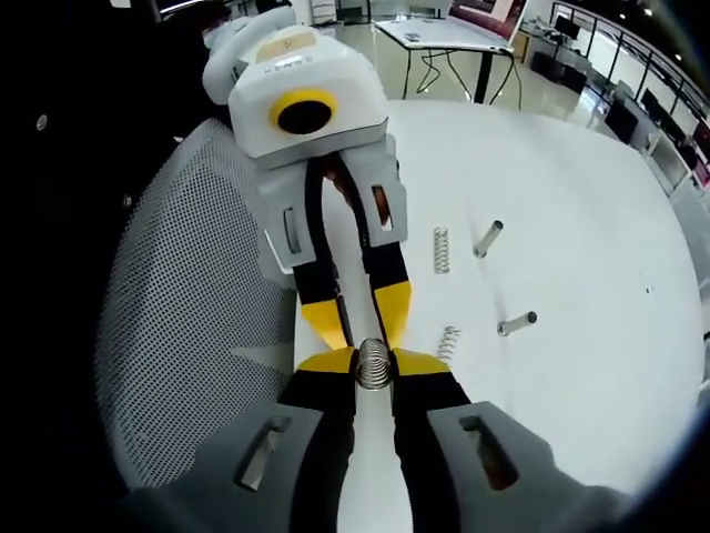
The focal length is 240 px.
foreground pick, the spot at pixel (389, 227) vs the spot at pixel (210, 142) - The spot at pixel (389, 227)
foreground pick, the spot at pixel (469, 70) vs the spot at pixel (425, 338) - The spot at pixel (425, 338)
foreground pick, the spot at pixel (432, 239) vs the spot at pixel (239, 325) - The spot at pixel (239, 325)
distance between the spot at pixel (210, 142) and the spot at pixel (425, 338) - 11 in
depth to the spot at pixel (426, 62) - 29 in
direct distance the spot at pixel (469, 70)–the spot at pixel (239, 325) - 47 in
